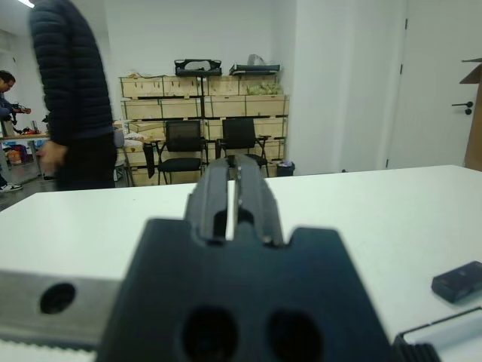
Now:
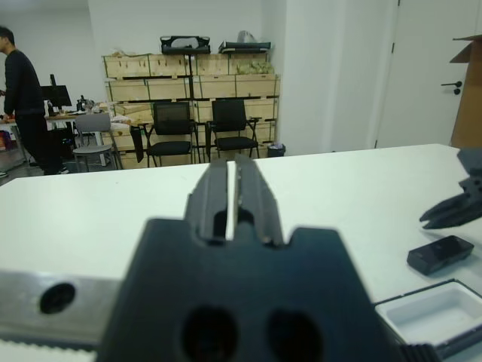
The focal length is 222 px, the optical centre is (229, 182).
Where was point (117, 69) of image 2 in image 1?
[133, 90]
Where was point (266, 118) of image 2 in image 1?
[275, 137]
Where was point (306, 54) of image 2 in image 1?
[315, 76]
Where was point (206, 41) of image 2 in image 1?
[218, 63]
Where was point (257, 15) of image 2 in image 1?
[267, 39]
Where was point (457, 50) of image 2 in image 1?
[467, 71]
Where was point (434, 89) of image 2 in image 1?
[444, 109]
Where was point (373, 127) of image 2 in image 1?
[384, 147]
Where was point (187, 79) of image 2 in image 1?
[198, 99]
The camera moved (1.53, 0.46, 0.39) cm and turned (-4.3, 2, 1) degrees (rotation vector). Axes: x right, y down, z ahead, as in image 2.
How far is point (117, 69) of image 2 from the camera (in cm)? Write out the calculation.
Same point in image 1: (133, 90)
Lens distortion: small
With the camera's turn undone = (133, 90) rotated by (4.3, -2, -1) degrees = (118, 70)
Shift in x = 118 − 117 = 1 px, too small to triangulate
Depth ≈ 293.2 cm
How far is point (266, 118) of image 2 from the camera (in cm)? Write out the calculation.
Same point in image 1: (275, 137)
Lens distortion: small
With the camera's turn undone = (275, 137) rotated by (4.3, -2, -1) degrees = (267, 119)
Shift in x = 267 − 266 = 1 px, too small to triangulate
Depth ≈ 328.1 cm
